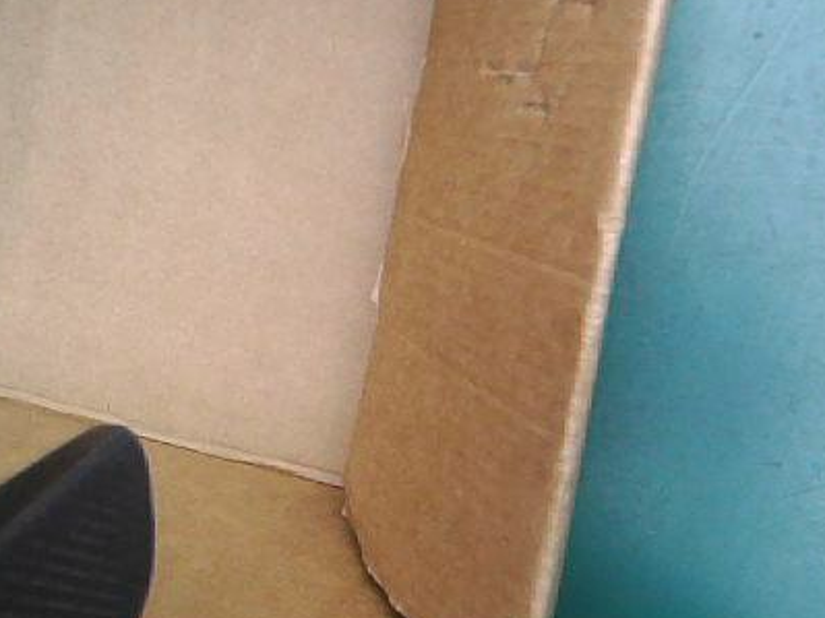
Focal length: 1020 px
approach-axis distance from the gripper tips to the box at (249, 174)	7.3 inches.
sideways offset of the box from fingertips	Left: 3.1 inches.
